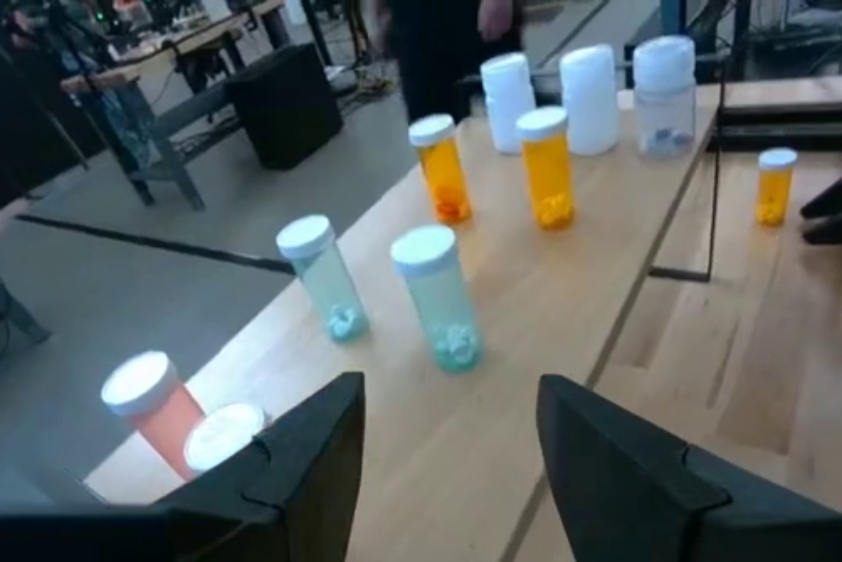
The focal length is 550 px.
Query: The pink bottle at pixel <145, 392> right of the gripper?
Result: no
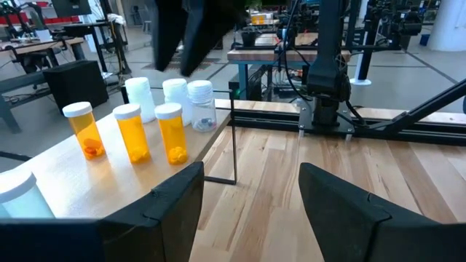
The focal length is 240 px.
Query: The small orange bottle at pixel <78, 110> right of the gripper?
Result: no
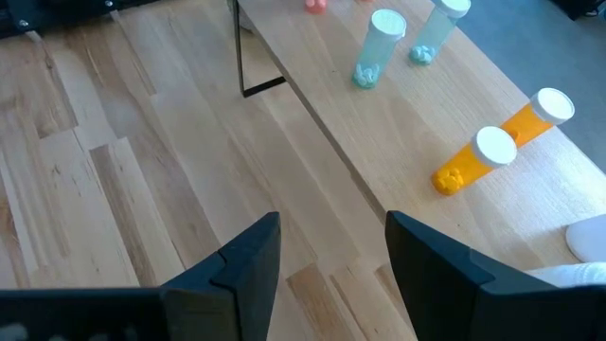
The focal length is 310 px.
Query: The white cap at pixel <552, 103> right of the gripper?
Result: yes
